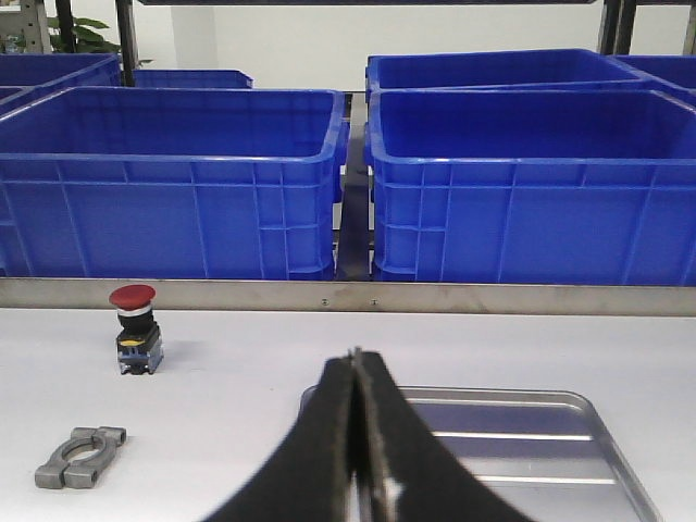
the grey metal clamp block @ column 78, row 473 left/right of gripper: left
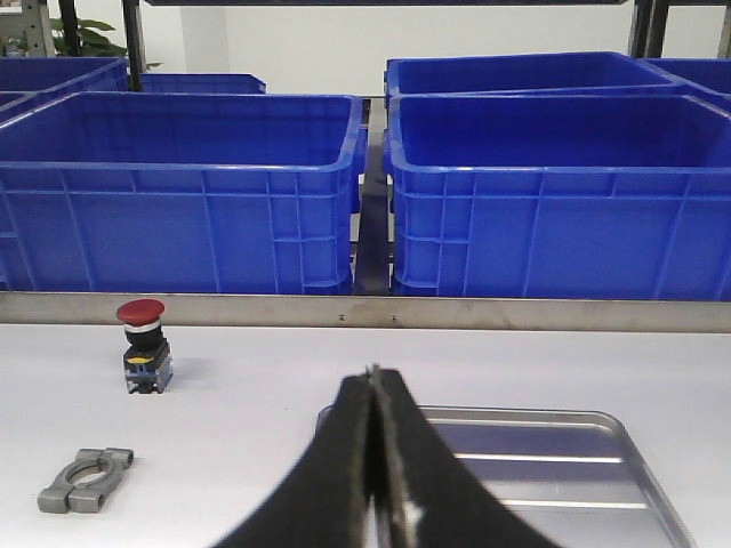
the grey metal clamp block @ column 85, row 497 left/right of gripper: left
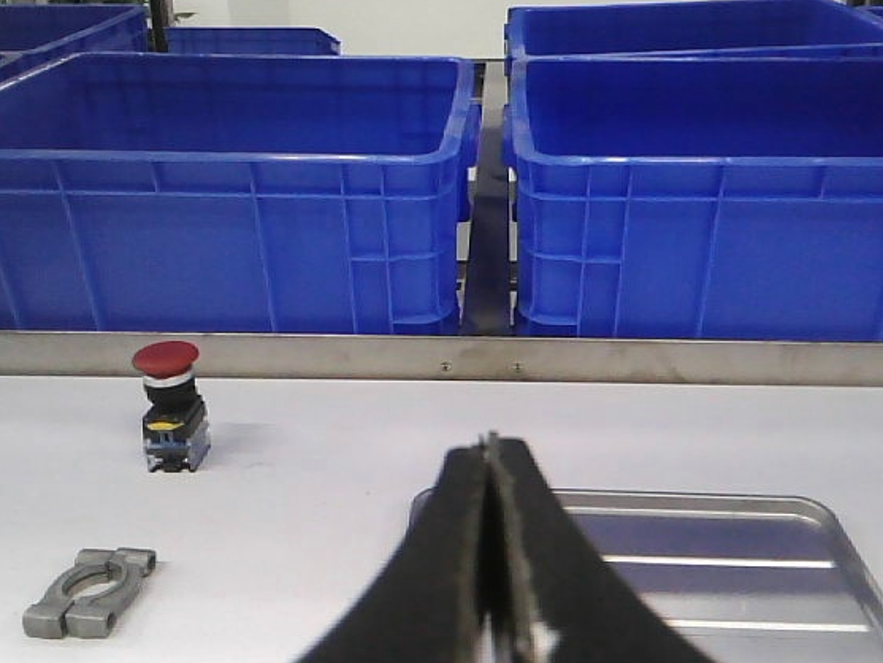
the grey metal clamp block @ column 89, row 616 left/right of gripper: left
